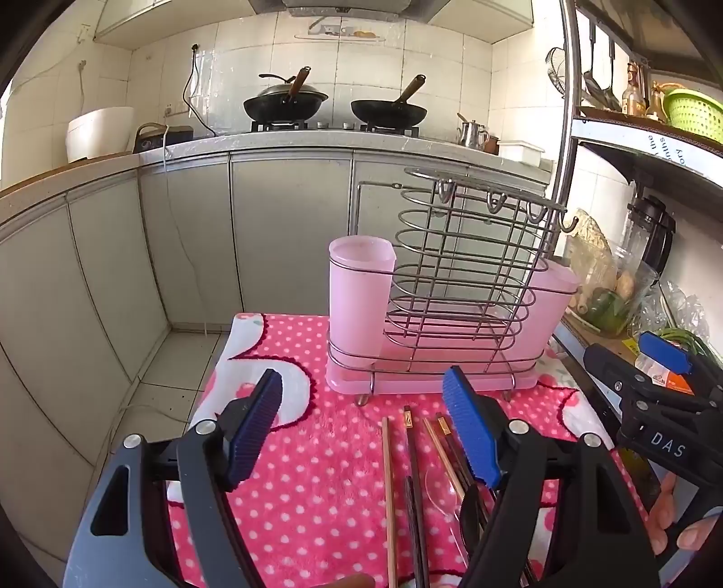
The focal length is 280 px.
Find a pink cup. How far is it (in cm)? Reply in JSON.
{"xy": [357, 295], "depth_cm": 24.5}
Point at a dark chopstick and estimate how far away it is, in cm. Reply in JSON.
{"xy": [410, 421], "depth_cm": 27.3}
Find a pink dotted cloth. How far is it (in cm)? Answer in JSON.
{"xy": [310, 513], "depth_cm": 18.1}
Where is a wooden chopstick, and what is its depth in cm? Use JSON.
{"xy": [385, 421], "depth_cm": 27.2}
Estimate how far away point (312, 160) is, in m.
0.76
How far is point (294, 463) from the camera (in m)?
0.22
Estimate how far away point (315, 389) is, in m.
0.31
